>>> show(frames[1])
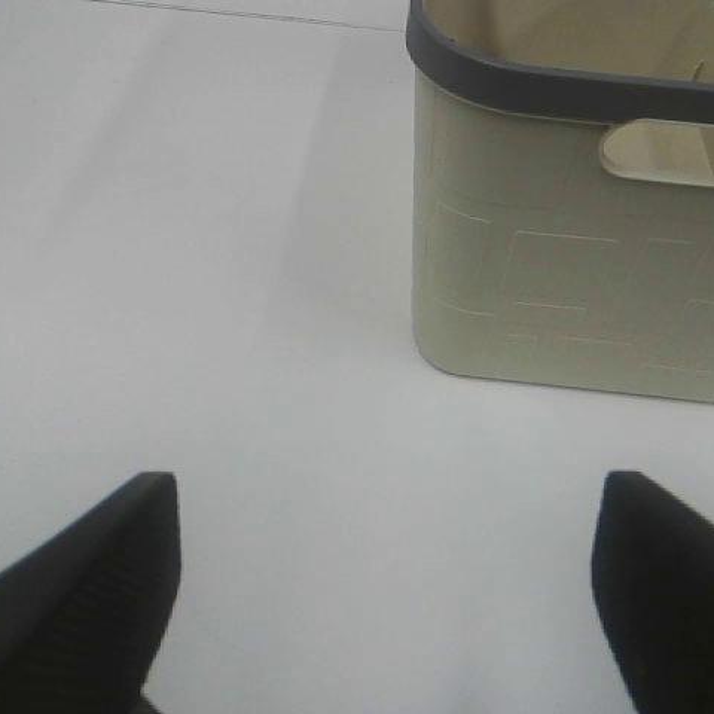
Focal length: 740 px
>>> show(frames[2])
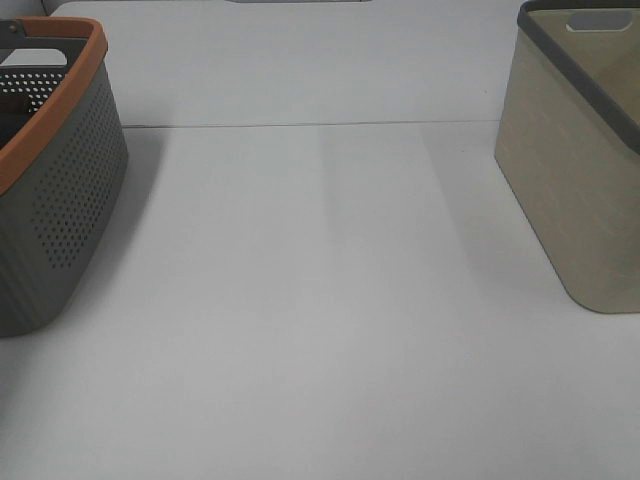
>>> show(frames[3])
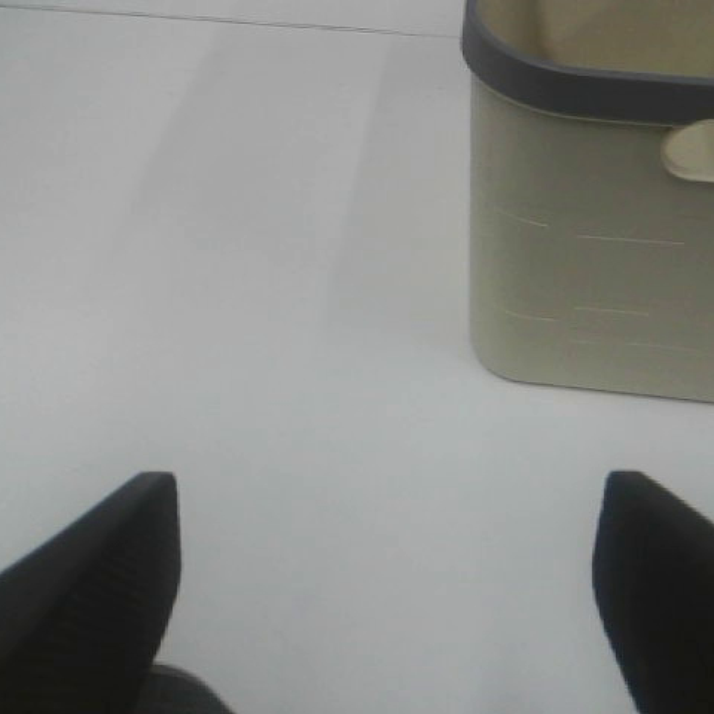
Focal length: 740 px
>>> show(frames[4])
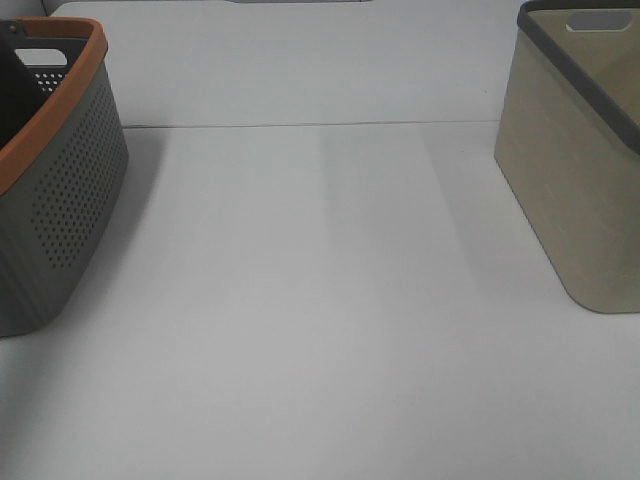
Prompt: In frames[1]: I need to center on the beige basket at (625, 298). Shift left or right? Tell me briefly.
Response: Pretty sure it's right.

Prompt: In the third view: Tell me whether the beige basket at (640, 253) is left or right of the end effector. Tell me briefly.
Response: Should be right.

